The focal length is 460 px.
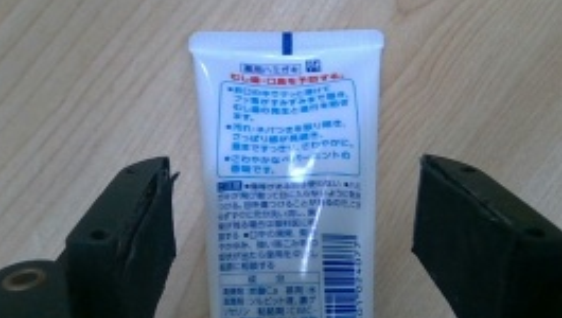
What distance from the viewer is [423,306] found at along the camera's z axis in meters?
0.15

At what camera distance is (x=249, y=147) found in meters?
0.13

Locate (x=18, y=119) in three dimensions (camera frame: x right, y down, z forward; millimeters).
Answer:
(-87, -13, 146)

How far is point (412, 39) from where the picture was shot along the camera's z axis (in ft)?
0.51

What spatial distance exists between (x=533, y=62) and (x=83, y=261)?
0.499ft

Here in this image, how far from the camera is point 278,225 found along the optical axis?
12.3 cm

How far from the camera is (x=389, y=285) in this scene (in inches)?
5.78

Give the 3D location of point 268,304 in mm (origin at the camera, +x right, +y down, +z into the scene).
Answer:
(-3, 37, 116)

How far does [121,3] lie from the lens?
6.01 inches

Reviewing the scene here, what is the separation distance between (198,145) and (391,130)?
2.47 inches

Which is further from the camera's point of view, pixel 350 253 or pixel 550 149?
pixel 550 149

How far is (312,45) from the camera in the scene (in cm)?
14.8

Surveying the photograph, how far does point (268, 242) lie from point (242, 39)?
0.218 ft

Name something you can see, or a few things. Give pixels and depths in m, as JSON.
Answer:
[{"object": "white tube", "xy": [285, 227], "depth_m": 0.123}]

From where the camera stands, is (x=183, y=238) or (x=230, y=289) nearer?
(x=230, y=289)

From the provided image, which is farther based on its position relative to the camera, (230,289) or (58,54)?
(58,54)

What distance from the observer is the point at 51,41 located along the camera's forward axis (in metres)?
0.15

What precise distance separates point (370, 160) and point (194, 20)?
7.4 cm
